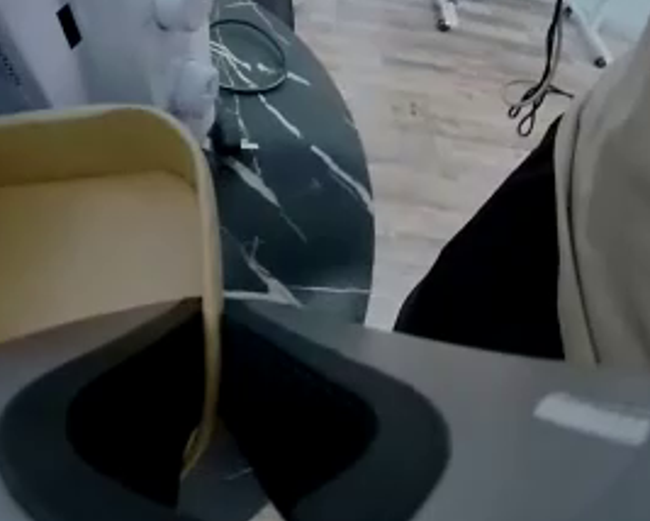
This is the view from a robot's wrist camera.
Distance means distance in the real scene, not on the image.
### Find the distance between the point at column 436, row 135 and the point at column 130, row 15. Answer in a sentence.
Measured point to point, the point at column 436, row 135 and the point at column 130, row 15 are 1297 mm apart.

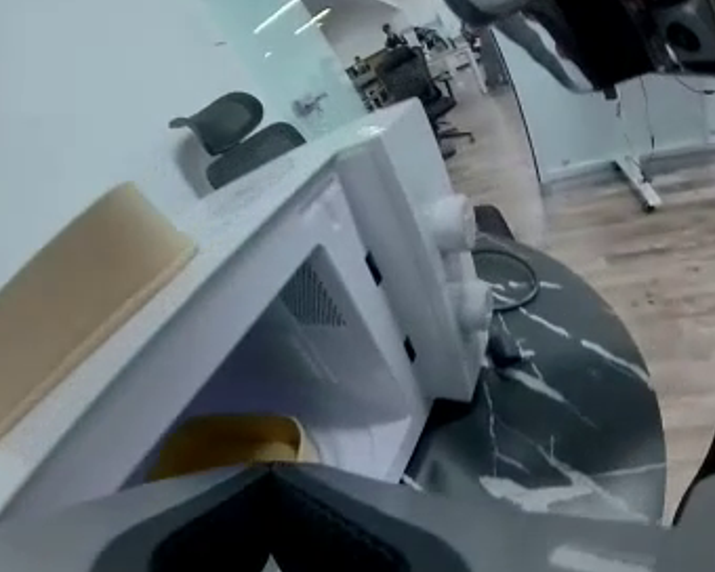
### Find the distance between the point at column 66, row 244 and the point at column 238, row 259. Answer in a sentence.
Measured point to point, the point at column 66, row 244 and the point at column 238, row 259 are 74 mm apart.

